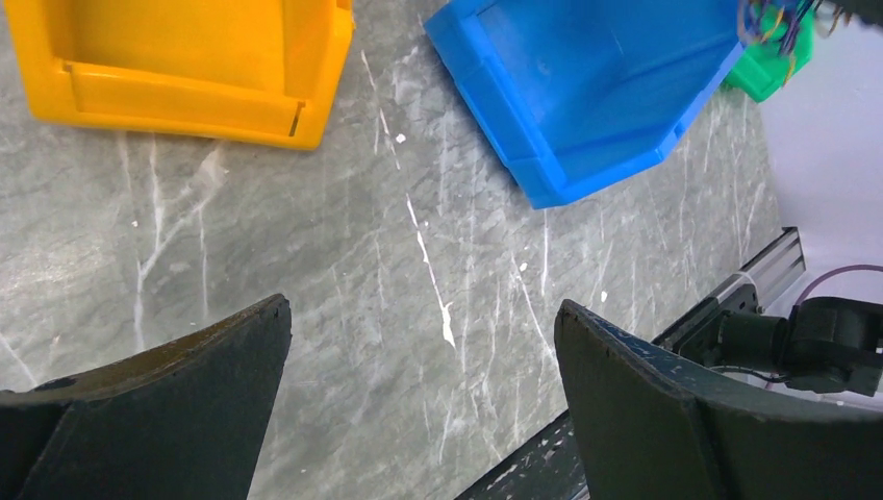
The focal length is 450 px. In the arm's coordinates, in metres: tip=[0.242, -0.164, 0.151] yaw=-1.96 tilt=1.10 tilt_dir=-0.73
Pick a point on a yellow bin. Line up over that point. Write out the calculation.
Yellow bin: at (216, 68)
Going straight down, the gripper lands at: (297, 302)
Gap right in the image: about -0.053 m
Gap up in the image: about 0.127 m
Image right, in the arm's axes = (cos(yaw), sin(yaw)) = (cos(-1.96), sin(-1.96)) = (-0.379, -0.925)
Image up, in the arm's axes = (-sin(yaw), cos(yaw)) = (0.925, -0.379)
Move = gap right * image right + gap up * image up = -0.053 * (-0.379, -0.925) + 0.127 * (0.925, -0.379) = (0.138, 0.001) m
New position = tip + move = (0.242, -0.164) + (0.138, 0.001) = (0.380, -0.163) m
Distance to move = sqrt(0.138^2 + 0.001^2) = 0.138 m
Lined up already (within 0.02 m)? 0.138 >= 0.02, so no
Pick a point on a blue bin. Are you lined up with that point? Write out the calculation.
Blue bin: at (586, 78)
Going straight down, the gripper lands at: (297, 302)
Gap right in the image: about 0.252 m
Gap up in the image: about 0.209 m
Image right, in the arm's axes = (cos(yaw), sin(yaw)) = (cos(-1.96), sin(-1.96)) = (-0.379, -0.925)
Image up, in the arm's axes = (-sin(yaw), cos(yaw)) = (0.925, -0.379)
Move = gap right * image right + gap up * image up = 0.252 * (-0.379, -0.925) + 0.209 * (0.925, -0.379) = (0.098, -0.312) m
New position = tip + move = (0.242, -0.164) + (0.098, -0.312) = (0.340, -0.476) m
Distance to move = sqrt(0.098^2 + (-0.312)^2) = 0.327 m
Lined up (within 0.02 m)? 0.327 >= 0.02, so no
